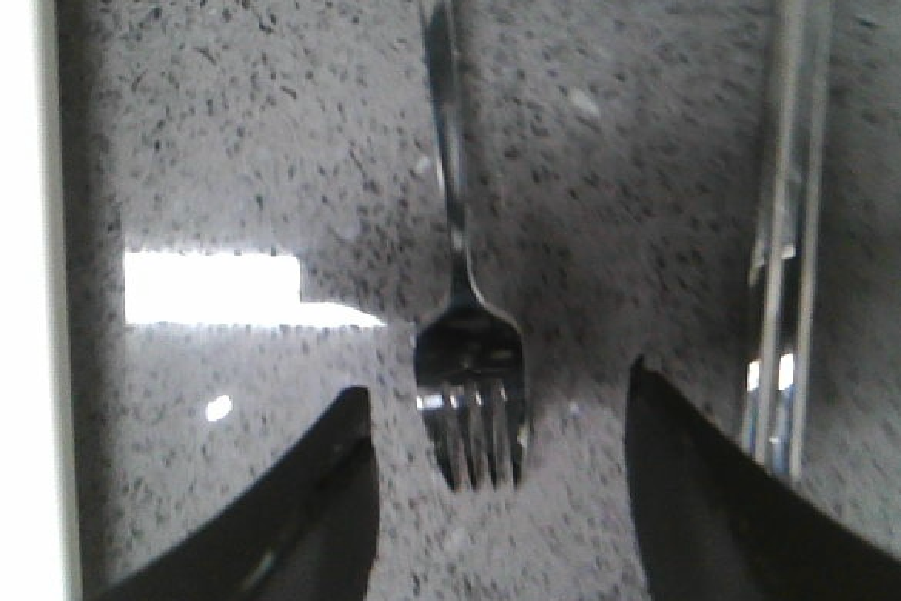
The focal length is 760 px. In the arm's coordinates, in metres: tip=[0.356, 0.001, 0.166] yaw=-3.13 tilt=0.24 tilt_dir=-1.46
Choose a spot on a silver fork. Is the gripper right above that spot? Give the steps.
Silver fork: pixel (462, 339)
Spot straight below the gripper: (510, 345)
Gap right in the picture: about -0.011 m
Gap up in the picture: about 0.001 m
Picture right, in the arm's axes = (cos(yaw), sin(yaw)) = (cos(-3.13), sin(-3.13)) = (-1.000, -0.012)
Picture up, in the arm's axes = (-sin(yaw), cos(yaw)) = (0.012, -1.000)
Move = gap right * picture right + gap up * picture up = -0.011 * (-1.000, -0.012) + 0.001 * (0.012, -1.000) = (0.011, -0.001) m
Goal = tip + move = (0.356, 0.001) + (0.011, -0.001) = (0.367, 0.000) m
Length of the move = sqrt(0.011^2 + (-0.001)^2) = 0.011 m
Lined up (within 0.02 m)? 0.011 < 0.02, so yes
